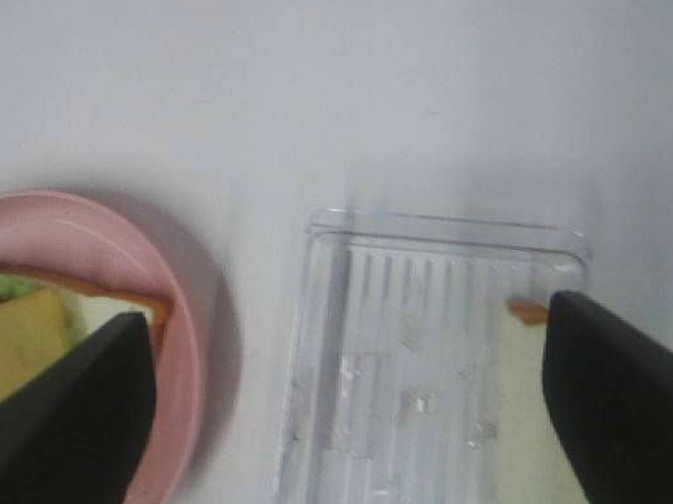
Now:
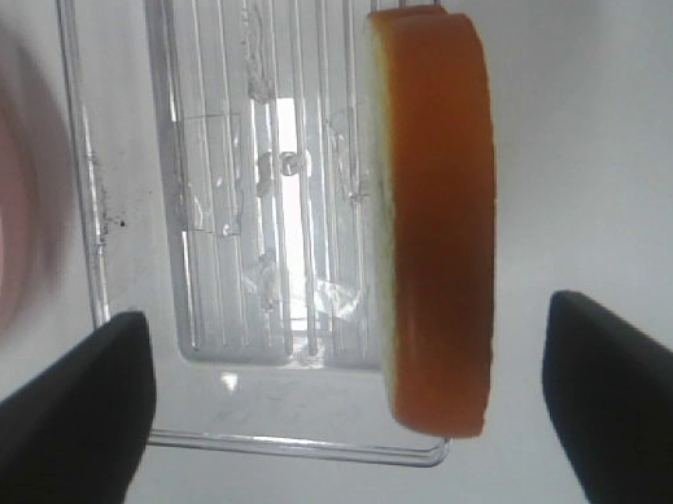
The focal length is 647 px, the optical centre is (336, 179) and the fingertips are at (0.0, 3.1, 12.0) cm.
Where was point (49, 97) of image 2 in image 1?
[233, 320]
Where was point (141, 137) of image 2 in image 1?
[314, 366]
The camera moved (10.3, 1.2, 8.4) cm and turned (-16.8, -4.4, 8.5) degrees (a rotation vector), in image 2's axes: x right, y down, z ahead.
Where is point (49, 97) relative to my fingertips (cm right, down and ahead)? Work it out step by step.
Same point in image 1: (233, 320)
Lens distortion: small
Corrected for the turn = (233, 320) rotated by (16.8, 4.4, -8.5) degrees = (293, 138)
Disparity in x = 293 - 49 = 244 px
Pixels from centre = 293 - 336 = -43 px
Depth = (focal length * move right - pixels from centre * move ahead) / disparity = (647 * 10.3 - (-43) * 8.4) / 244 = (6664.1 - (-361.2)) / 244 = 7025.3 / 244 = 28.8 cm
Right of the camera ~ -12.6 cm
Down from the camera ~ -3.6 cm
Offset = (right, down, depth) - fingertips = (-12.6, -3.6, 28.8) - (0.0, 3.1, 12.0) = (-12.6, -6.7, 16.8) cm
Is that point where the fingertips would close? no
